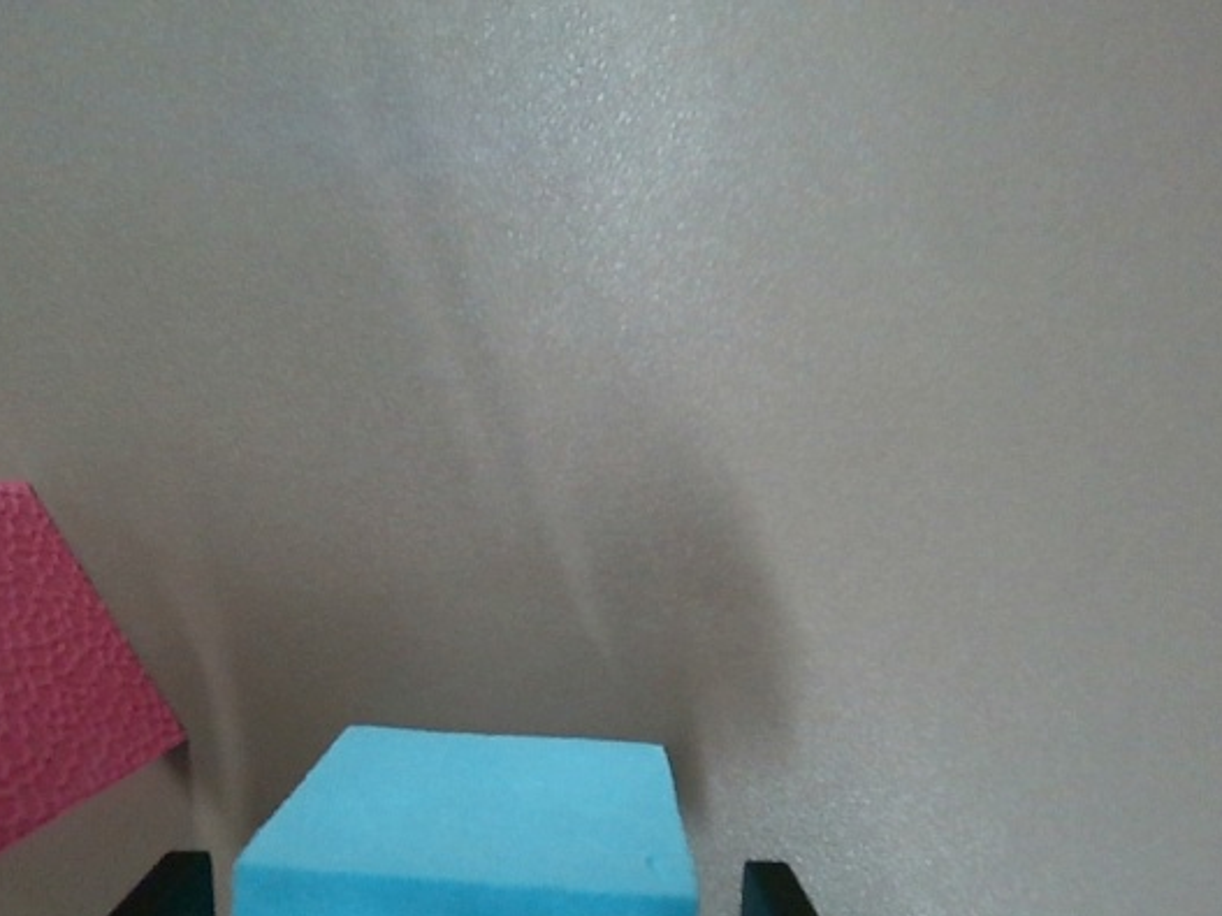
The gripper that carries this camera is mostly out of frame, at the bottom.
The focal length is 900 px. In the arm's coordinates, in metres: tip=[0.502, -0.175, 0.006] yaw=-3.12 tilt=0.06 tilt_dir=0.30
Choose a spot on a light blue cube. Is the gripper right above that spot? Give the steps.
Light blue cube: at (457, 873)
Going straight down, the gripper lands at: (479, 906)
Gap right in the image ≈ 0.003 m
Gap up in the image ≈ 0.027 m
Image right, in the arm's axes = (cos(yaw), sin(yaw)) = (cos(-3.12), sin(-3.12)) = (-1.000, -0.022)
Image up, in the arm's axes = (-sin(yaw), cos(yaw)) = (0.022, -1.000)
Move = gap right · image right + gap up · image up = 0.003 · (-1.000, -0.022) + 0.027 · (0.022, -1.000) = (-0.002, -0.027) m
Goal = tip + move = (0.502, -0.175) + (-0.002, -0.027) = (0.500, -0.202) m
Length of the move = √((-0.002)² + (-0.027)²) = 0.027 m
Lined up (within 0.02 m)? 0.027 ≥ 0.02, so no
